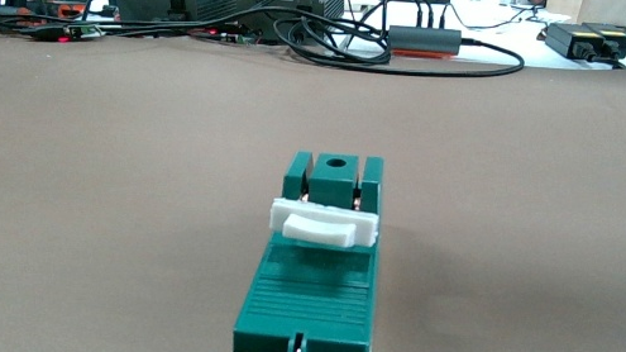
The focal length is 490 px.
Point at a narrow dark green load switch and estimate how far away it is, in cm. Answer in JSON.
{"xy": [305, 323], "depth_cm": 15.4}
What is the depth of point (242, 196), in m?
0.285
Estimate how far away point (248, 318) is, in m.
0.155
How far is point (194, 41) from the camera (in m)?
0.638
